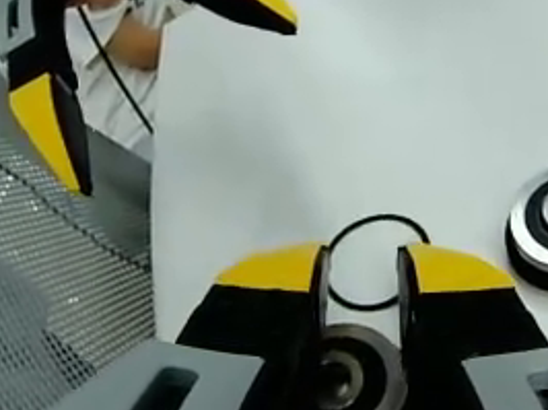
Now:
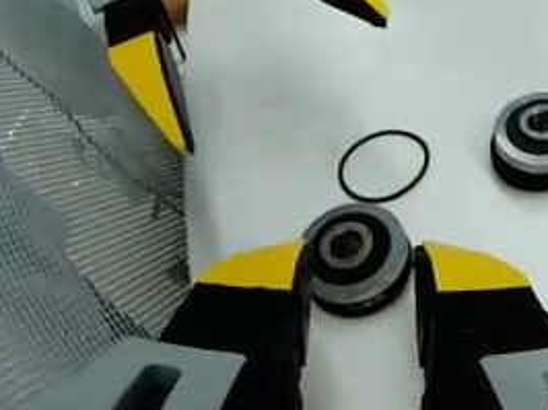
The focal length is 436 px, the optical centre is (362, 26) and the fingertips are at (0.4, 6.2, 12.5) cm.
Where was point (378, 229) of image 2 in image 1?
[368, 361]
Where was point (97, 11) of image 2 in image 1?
[3, 59]
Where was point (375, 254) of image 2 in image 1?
[371, 388]
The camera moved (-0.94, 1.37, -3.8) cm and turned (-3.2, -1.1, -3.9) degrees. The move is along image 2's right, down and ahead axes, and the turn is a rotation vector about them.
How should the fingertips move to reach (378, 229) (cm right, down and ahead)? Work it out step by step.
In image 1: (368, 361)
Lens distortion: too large to triangulate
Depth ≈ 14.6 cm
Right of the camera ≈ 0.6 cm
Down from the camera ≈ 7.3 cm
Offset = (right, down, depth) − fingertips = (0.6, 7.3, 14.6) − (0.4, 6.2, 12.5) = (0.2, 1.1, 2.1) cm
Would closing now pinch that exact spot? no
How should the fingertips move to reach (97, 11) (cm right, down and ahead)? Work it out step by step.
In image 1: (3, 59)
Lens distortion: too large to triangulate
Depth ≈ 15.9 cm
Right of the camera ≈ -11.1 cm
Down from the camera ≈ -0.7 cm
Offset = (right, down, depth) − fingertips = (-11.1, -0.7, 15.9) − (0.4, 6.2, 12.5) = (-11.5, -6.9, 3.4) cm
Would closing now pinch that exact spot? no
